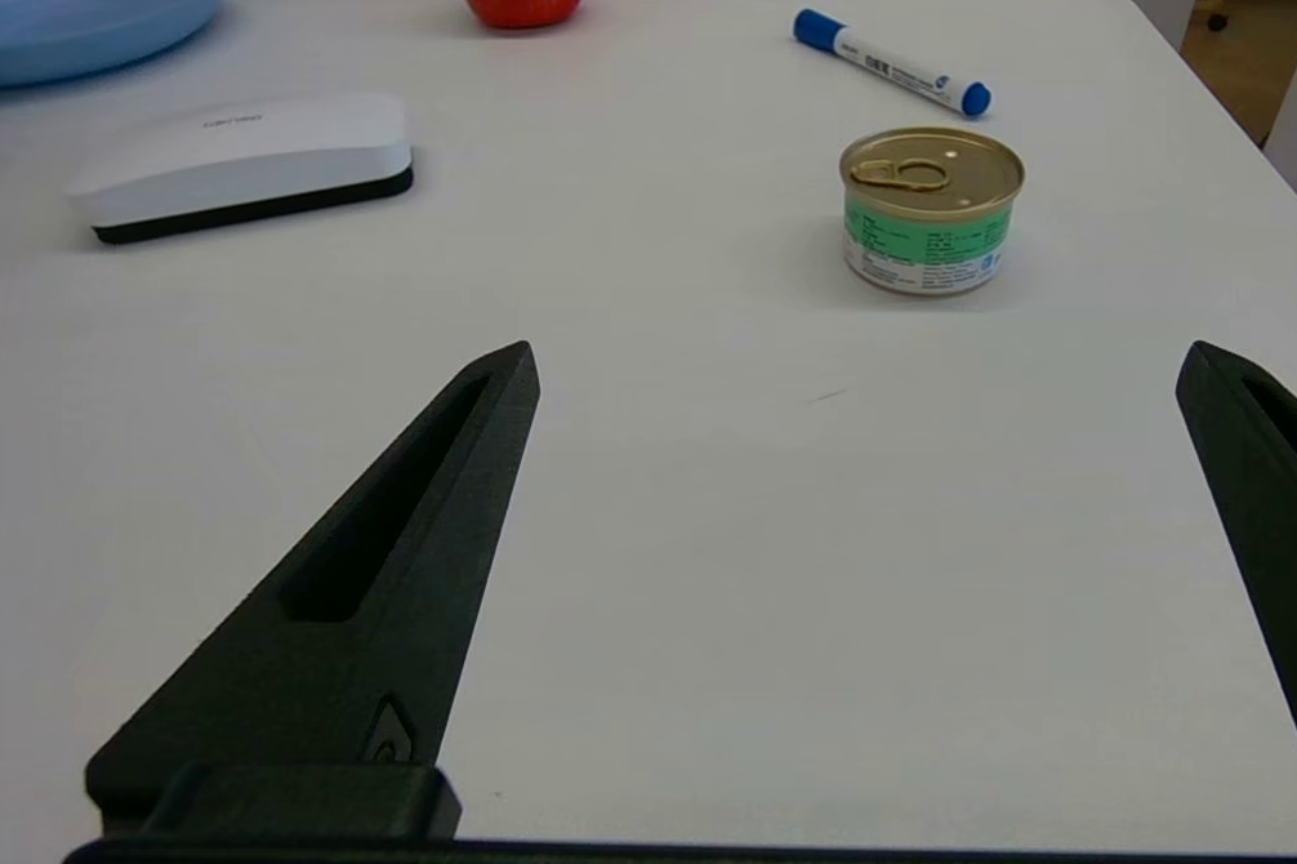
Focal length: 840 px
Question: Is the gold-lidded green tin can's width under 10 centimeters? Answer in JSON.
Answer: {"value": true}

